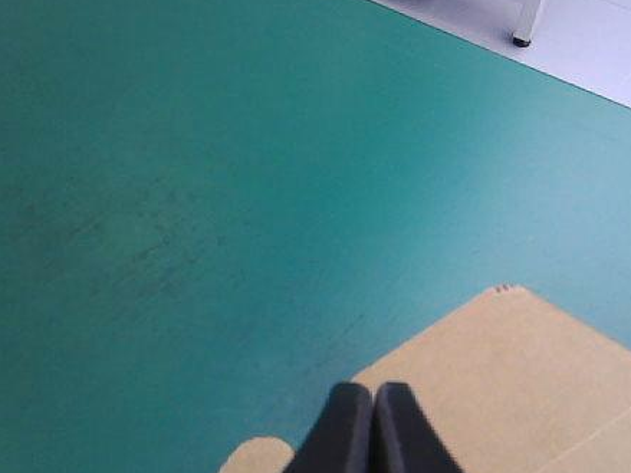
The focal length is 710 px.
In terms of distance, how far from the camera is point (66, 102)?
61.7 centimetres

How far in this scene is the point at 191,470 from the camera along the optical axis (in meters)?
0.415

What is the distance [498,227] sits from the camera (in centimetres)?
54.0

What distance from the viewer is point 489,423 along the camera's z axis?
36.7 centimetres

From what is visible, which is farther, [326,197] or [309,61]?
[309,61]

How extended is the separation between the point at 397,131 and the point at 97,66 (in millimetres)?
271

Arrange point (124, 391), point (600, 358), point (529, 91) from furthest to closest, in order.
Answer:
point (529, 91)
point (124, 391)
point (600, 358)

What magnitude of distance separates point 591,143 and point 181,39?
384 mm

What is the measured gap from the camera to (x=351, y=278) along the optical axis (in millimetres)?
506

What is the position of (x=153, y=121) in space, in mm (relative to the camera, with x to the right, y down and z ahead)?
(-134, -96, 605)

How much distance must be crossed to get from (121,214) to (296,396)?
0.650ft

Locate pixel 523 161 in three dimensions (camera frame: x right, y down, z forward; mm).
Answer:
(175, -63, 588)

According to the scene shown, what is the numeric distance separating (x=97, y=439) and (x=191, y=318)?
0.096 metres

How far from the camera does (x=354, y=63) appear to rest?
664mm

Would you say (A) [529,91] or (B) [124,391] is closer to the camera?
(B) [124,391]

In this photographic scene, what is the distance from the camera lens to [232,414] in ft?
1.438

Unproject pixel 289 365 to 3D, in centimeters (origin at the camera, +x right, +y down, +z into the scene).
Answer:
(-1.7, 8.4, 46.1)

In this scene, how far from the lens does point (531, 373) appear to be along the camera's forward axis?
374mm

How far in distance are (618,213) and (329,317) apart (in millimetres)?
252

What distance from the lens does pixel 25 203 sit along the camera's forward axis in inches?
21.40

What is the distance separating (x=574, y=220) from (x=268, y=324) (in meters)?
0.254

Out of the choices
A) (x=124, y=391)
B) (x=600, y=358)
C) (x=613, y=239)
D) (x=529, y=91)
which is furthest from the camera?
(x=529, y=91)
